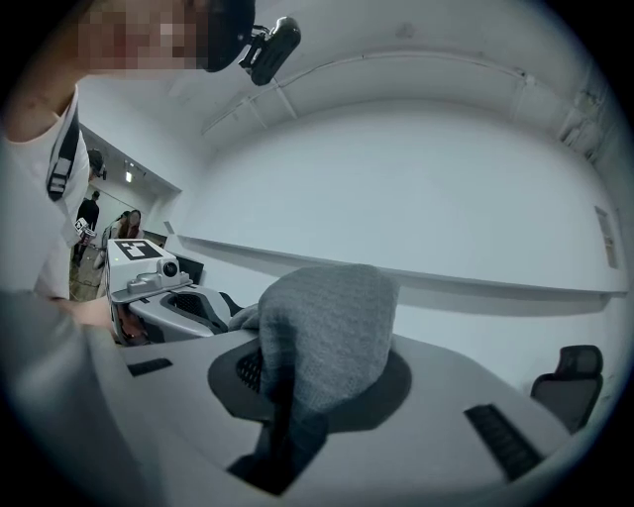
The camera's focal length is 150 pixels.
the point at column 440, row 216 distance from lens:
602 millimeters.
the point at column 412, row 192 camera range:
691 millimeters.
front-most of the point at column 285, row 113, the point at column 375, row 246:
The point at column 375, row 246.
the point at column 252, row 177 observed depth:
1281 millimeters.
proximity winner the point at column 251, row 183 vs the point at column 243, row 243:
The point at column 243, row 243.
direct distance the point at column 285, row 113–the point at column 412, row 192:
1688 millimeters.
